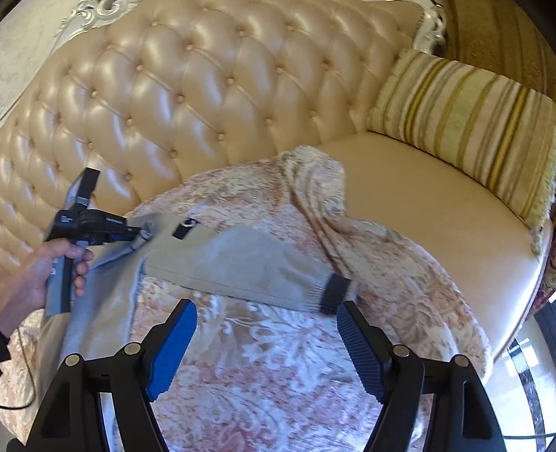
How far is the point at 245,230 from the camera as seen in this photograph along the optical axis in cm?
32.4

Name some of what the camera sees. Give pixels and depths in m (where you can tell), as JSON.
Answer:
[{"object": "dark-banded cuff", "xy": [334, 287], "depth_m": 0.258}, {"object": "striped cushion", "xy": [467, 122]}, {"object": "cream tufted sofa", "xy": [195, 95], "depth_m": 0.496}, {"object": "grey sweater", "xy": [240, 259], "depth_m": 0.292}, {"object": "thin black cable", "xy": [17, 408]}]

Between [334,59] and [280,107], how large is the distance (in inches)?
9.05

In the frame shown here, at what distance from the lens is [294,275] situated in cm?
27.5

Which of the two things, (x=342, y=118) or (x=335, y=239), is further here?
(x=342, y=118)

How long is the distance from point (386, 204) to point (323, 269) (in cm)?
16.8

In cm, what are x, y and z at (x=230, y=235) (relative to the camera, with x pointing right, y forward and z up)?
(-6.6, 31.6, -1.3)

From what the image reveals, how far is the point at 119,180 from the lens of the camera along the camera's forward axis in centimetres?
52.7

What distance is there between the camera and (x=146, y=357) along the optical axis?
6.3 centimetres

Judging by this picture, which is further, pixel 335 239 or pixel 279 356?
pixel 335 239

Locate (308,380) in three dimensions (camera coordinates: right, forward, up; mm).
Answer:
(31, 185, -146)

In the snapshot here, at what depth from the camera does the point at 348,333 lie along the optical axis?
9.5cm

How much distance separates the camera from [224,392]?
0.178 metres

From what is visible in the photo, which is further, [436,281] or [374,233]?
[374,233]

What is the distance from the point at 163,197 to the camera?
1.706 ft

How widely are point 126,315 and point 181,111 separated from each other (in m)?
0.492

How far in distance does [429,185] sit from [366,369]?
0.413 meters

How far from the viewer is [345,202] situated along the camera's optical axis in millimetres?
377
